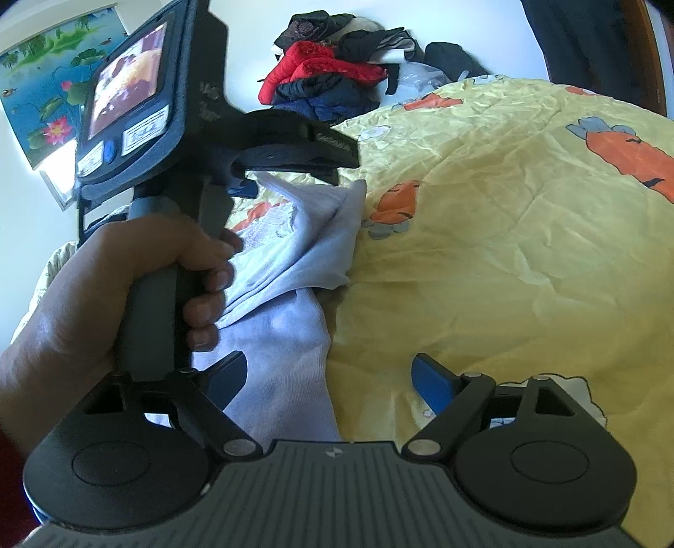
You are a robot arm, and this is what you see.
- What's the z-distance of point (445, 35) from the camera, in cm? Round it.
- Roughly 135 centimeters
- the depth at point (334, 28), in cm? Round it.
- Roughly 129 centimeters
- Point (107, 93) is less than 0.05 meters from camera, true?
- No
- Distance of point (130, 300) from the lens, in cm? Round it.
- Roughly 10 centimeters
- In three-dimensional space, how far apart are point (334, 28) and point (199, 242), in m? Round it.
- Roughly 1.79 meters
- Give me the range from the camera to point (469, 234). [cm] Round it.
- Roughly 21 centimeters
